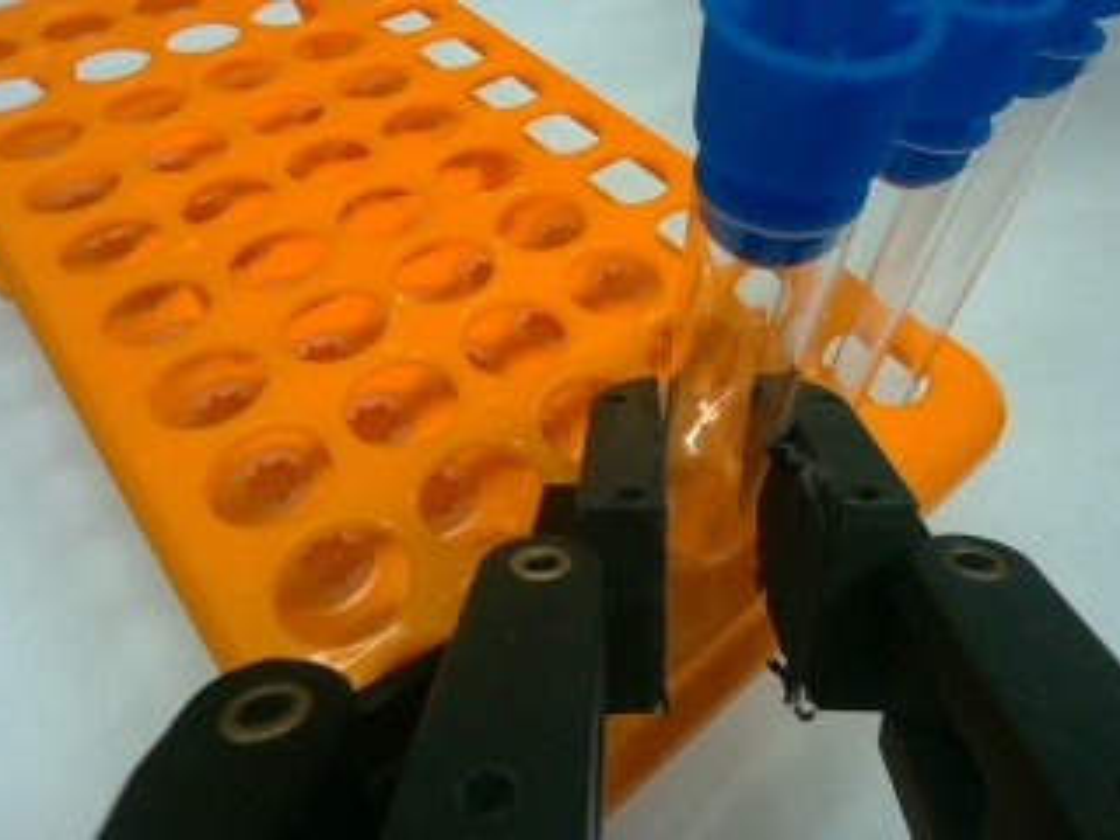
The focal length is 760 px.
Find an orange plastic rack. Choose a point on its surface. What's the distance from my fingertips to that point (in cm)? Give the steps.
Where the fingertips would meet: at (705, 471), depth ~ 11.4 cm
Orange plastic rack: at (327, 225), depth ~ 14.9 cm
Ahead = object depth - fingertip depth = 14.9 - 11.4 = 3.5 cm
Right of the fingertips ~ -7.1 cm
Down from the fingertips ~ -4.6 cm
Total distance = sqrt(ahead**2 + right**2 + down**2) = sqrt(3.5**2 + (-7.1)**2 + (-4.6)**2) = 9.2 cm
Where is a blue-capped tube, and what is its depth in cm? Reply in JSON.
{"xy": [845, 78], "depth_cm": 5.1}
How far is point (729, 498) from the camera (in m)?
0.091
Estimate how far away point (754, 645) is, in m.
0.095
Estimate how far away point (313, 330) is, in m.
0.134
